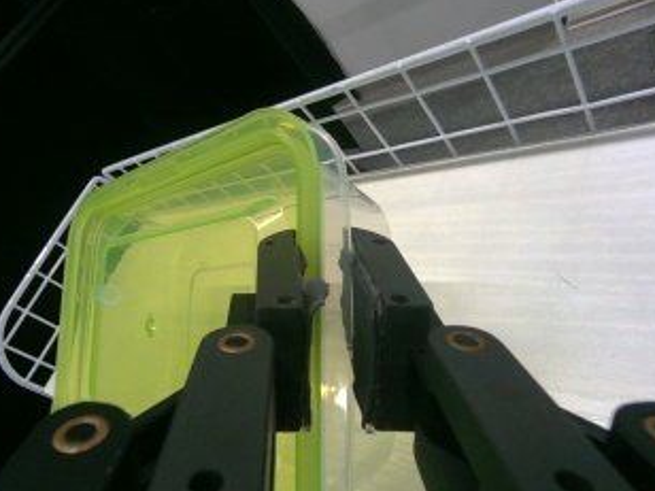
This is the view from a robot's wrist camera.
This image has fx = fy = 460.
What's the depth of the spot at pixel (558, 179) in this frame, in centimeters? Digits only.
16.7
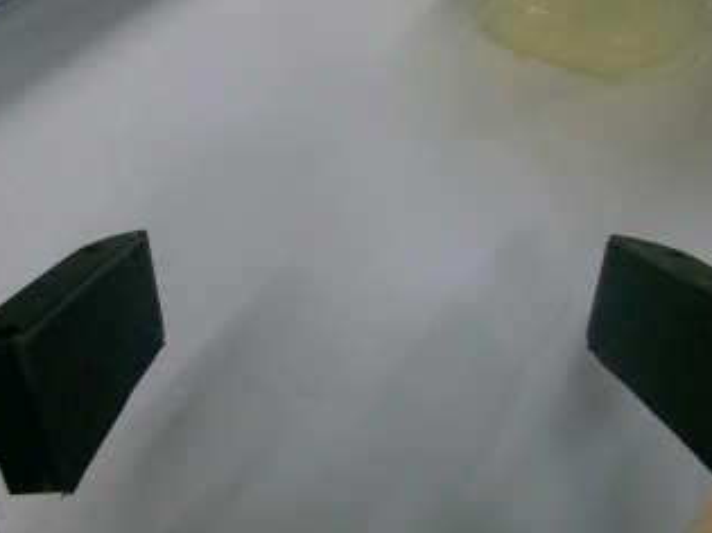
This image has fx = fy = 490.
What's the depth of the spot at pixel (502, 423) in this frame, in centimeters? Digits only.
11.1
